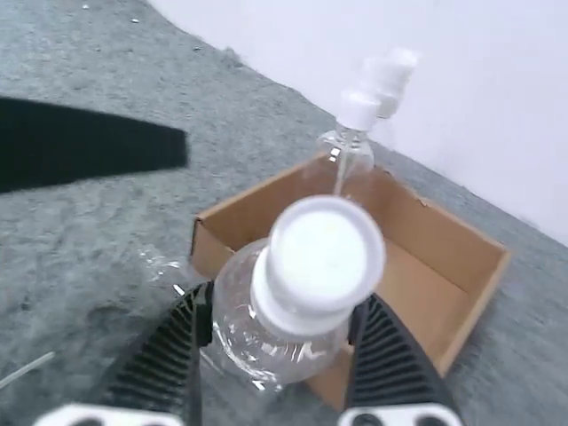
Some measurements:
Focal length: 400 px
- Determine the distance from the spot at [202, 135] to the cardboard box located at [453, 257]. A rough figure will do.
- 244mm.
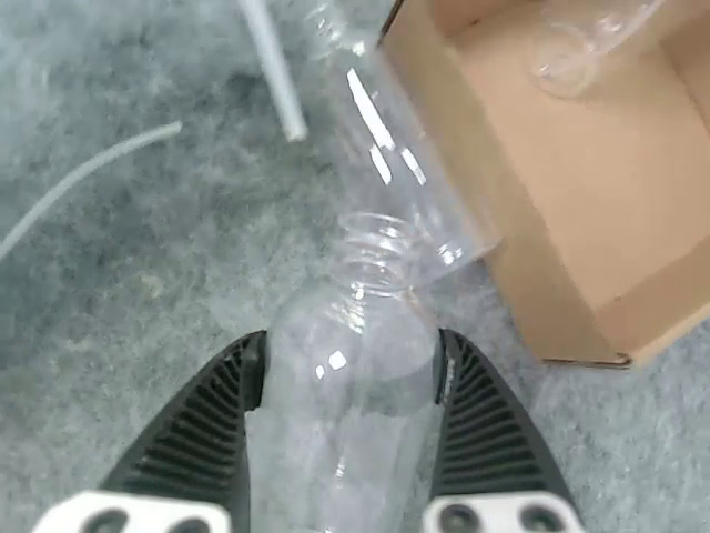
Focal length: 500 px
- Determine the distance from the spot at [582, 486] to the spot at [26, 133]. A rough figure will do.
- 264mm.
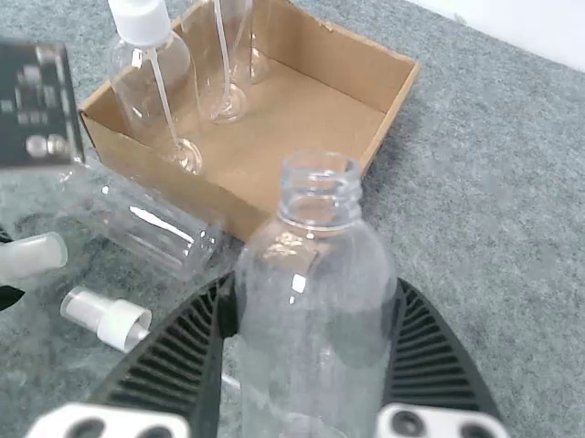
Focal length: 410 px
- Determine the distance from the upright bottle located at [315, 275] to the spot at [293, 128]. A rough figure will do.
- 211mm.
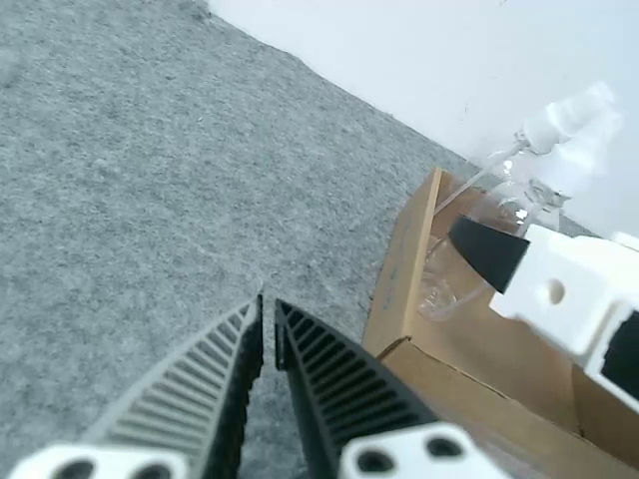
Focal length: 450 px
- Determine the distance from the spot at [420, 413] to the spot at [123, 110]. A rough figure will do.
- 247mm.
